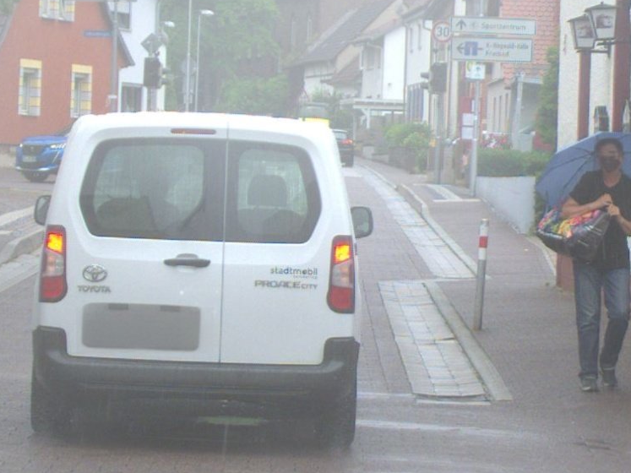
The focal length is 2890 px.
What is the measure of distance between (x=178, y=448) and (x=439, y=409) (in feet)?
10.9

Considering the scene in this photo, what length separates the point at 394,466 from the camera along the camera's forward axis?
1527 centimetres

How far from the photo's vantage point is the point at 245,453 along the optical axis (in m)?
15.5

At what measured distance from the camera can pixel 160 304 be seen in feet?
49.1

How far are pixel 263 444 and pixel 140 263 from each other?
1.28m

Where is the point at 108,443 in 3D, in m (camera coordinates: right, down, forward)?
(-1.11, 1.10, 15.47)

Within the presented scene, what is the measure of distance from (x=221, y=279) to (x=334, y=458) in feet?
4.16

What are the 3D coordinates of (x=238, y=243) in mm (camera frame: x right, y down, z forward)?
(-397, 37, 14985)

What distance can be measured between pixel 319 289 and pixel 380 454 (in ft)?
3.43

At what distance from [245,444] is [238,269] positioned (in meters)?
1.28

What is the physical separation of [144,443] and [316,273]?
1.26 m

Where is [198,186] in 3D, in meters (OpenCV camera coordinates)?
(-0.61, -0.26, 15.00)

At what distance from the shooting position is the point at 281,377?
15.1 m

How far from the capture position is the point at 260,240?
1504 cm

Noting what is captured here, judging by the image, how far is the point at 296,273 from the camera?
15002mm

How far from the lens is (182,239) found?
49.1ft

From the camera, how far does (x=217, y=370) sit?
1501cm

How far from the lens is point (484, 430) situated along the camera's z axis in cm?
1730
